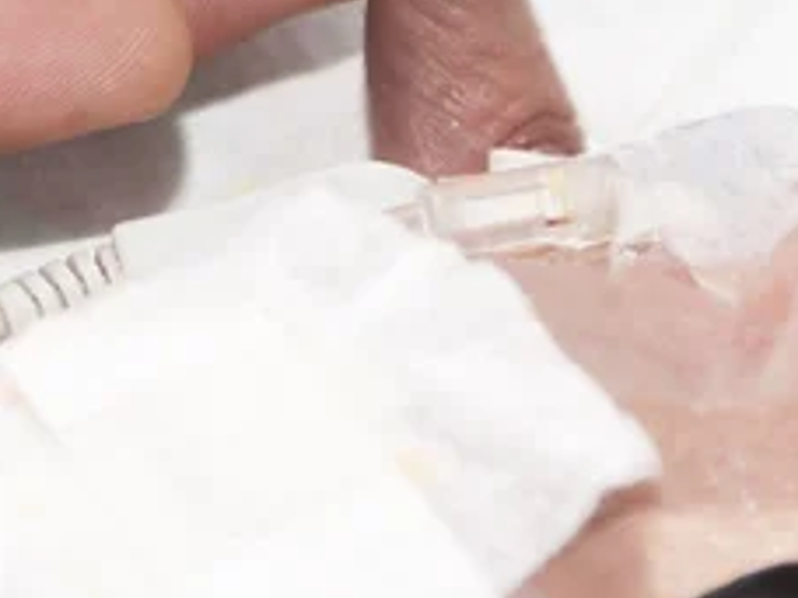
Can I get the width of the white plastic connector at column 523, row 208? Answer: 7 millimetres
Estimate the physical length of the white plastic connector at column 523, row 208 from the picture. Answer: 17 millimetres
please estimate depth for the white plastic connector at column 523, row 208 Answer: 245 millimetres
